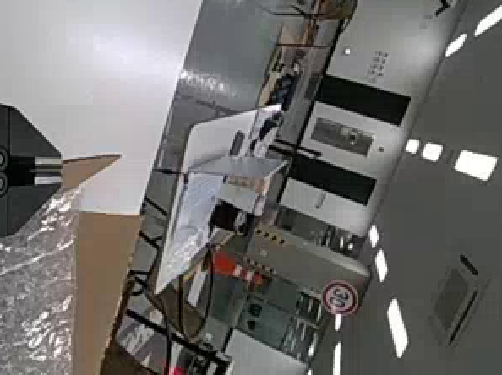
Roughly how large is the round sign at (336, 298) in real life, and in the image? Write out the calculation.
Physical size ~ 41.2 cm
Edges: (323, 298), (357, 298)
Apparent size = 357 - 323 = 34 px
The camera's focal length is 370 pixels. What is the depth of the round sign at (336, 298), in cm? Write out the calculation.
Distance from the camera = focal length * physical size / apparent size = 370 * 41.2 / 34 = 448.4 cm
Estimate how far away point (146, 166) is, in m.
0.594
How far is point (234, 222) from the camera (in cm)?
160.1
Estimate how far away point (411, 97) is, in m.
9.064
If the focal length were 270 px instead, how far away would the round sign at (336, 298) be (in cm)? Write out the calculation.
Distance from the camera = focal length * physical size / apparent size = 270 * 41.2 / 34 = 327.2 cm
